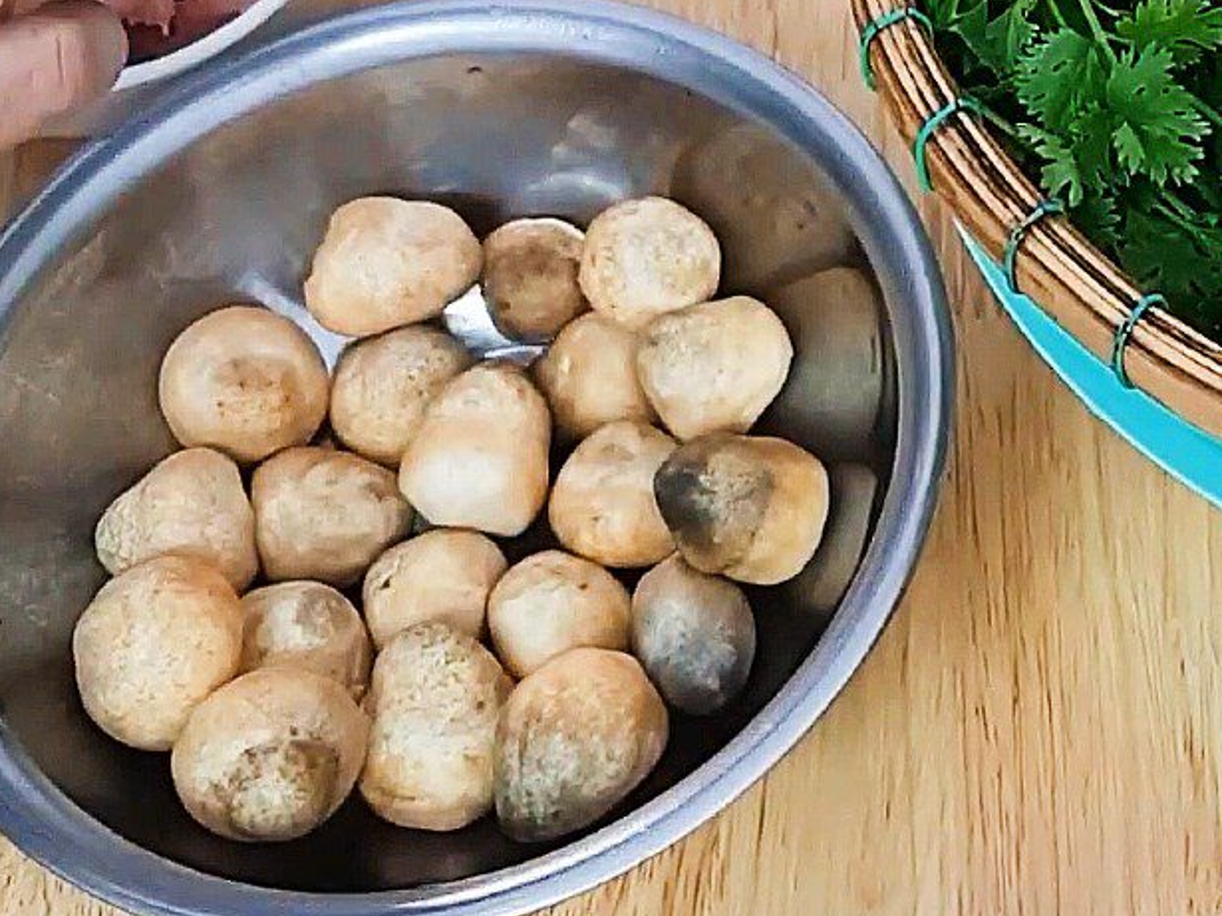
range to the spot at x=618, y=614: 51.6 centimeters
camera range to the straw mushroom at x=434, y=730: 50.2 centimeters
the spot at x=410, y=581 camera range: 52.5 centimeters
